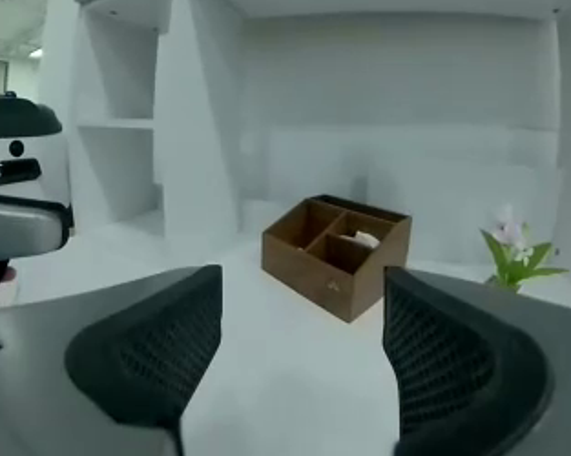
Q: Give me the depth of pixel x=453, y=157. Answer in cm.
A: About 50.5 cm from the camera.
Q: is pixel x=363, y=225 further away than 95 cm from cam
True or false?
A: false
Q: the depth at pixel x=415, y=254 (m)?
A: Depth: 0.554 m.
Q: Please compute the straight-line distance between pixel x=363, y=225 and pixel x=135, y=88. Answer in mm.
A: Straight line: 596 mm.
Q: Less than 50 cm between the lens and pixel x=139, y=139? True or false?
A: false
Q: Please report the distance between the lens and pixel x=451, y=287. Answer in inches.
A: Approximately 3.1 in.
